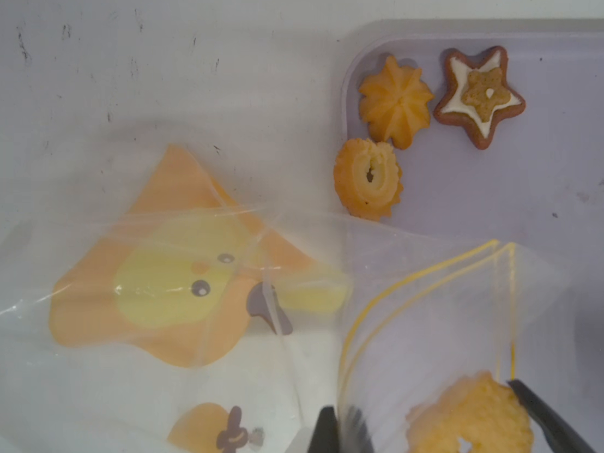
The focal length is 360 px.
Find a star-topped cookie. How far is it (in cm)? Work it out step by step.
Pixel: (479, 100)
Edges: (472, 142), (493, 47)
Apparent size = √((493 - 472)² + (142 - 47)²) = 97 px
True size ≈ 5.5 cm
Depth = focal length × true size / apparent size = 360 × 5.5 / 97 = 20.4 cm
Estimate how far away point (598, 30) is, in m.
0.23
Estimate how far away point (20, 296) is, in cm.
18.9
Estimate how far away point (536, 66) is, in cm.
22.3
